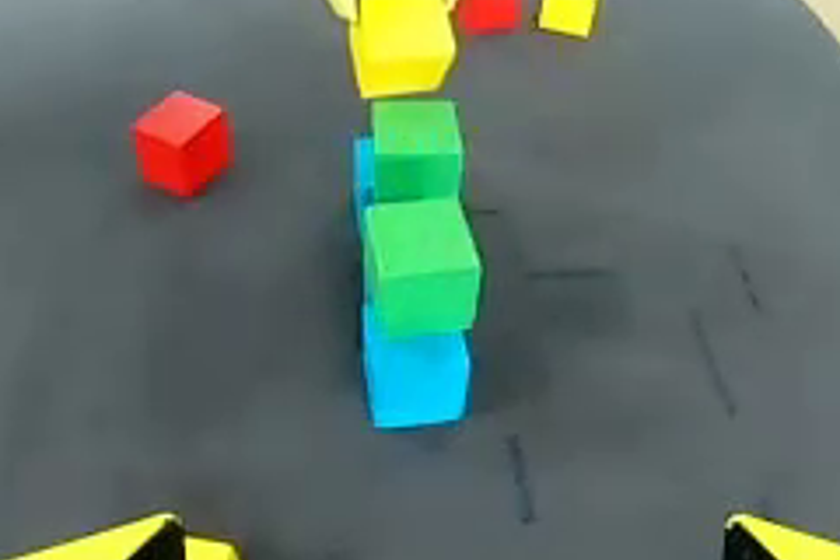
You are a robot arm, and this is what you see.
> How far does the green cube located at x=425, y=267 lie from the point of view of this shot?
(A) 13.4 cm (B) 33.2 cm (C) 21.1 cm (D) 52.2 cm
C
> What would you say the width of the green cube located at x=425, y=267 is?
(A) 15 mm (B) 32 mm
B
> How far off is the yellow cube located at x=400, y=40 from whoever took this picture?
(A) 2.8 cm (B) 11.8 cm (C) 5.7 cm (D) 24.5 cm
D
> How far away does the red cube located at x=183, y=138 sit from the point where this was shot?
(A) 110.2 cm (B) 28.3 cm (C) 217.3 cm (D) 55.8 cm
B
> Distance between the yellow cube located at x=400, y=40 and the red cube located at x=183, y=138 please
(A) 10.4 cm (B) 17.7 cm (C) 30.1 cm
A
